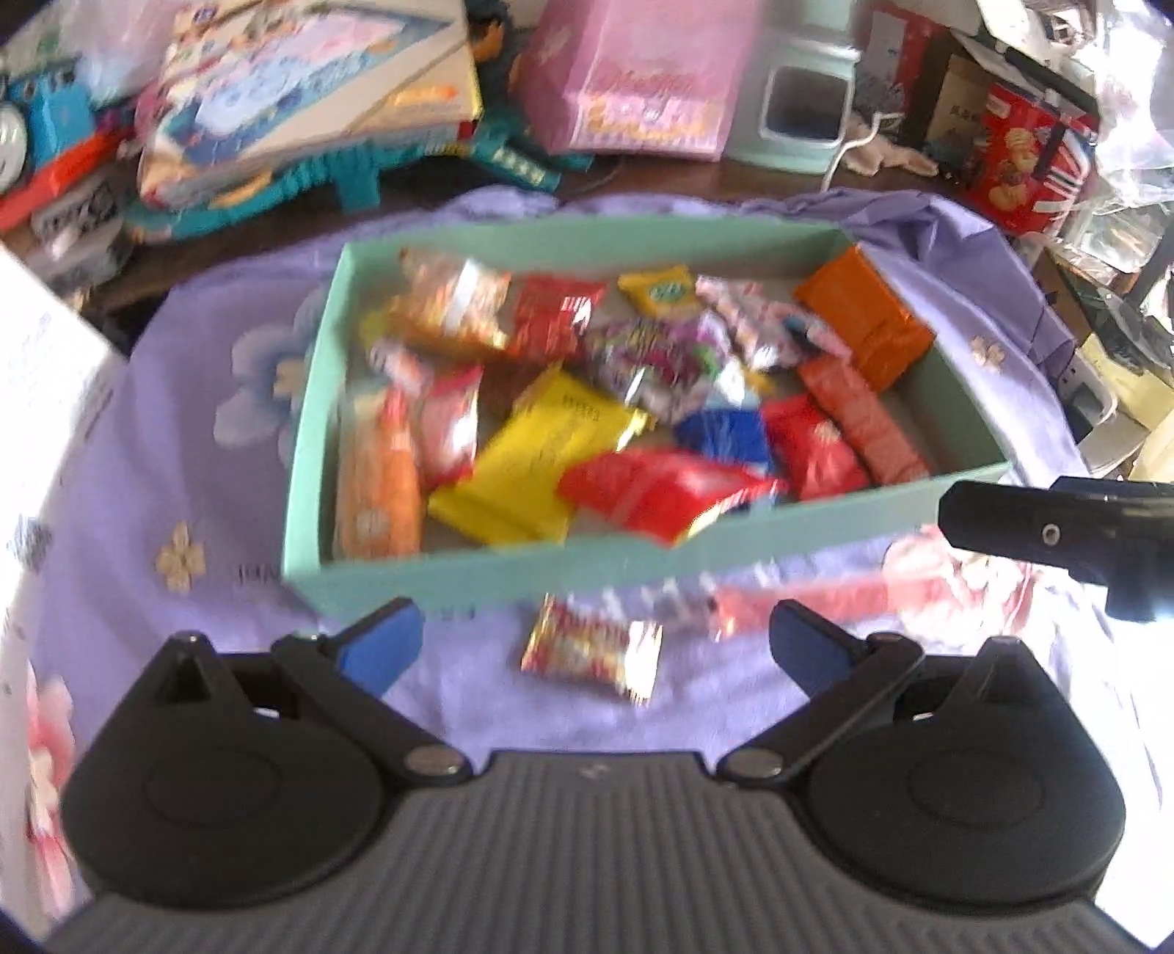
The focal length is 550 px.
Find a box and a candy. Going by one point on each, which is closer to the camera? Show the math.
Box: pixel (931, 402), depth ≈ 31.5 cm
Candy: pixel (569, 643), depth ≈ 23.5 cm
Depths: 23.5 < 31.5
Closer to the camera: candy
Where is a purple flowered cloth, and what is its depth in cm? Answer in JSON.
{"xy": [169, 534], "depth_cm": 24.6}
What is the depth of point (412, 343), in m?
0.315
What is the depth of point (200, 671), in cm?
7.0
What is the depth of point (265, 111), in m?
0.330
